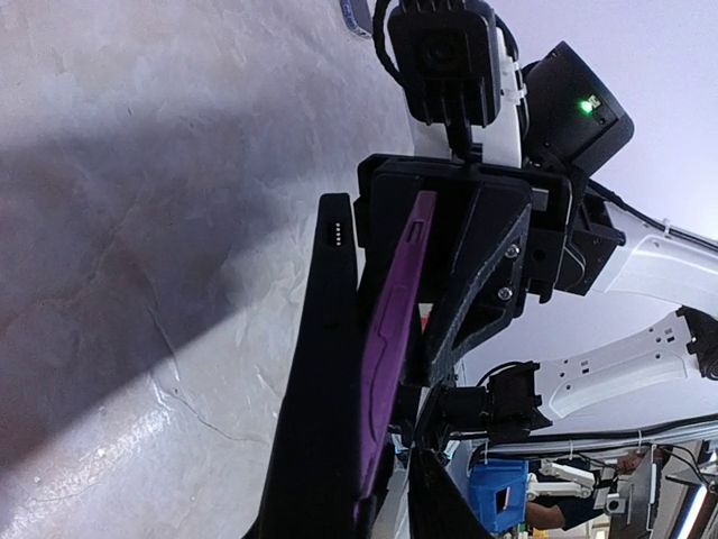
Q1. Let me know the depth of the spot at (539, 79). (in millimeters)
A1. 193 mm

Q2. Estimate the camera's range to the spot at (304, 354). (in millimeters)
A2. 84 mm

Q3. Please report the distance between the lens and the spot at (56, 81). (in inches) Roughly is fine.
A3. 4 in

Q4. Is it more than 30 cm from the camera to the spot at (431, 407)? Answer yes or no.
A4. yes

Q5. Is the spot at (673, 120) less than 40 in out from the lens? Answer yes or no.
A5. yes

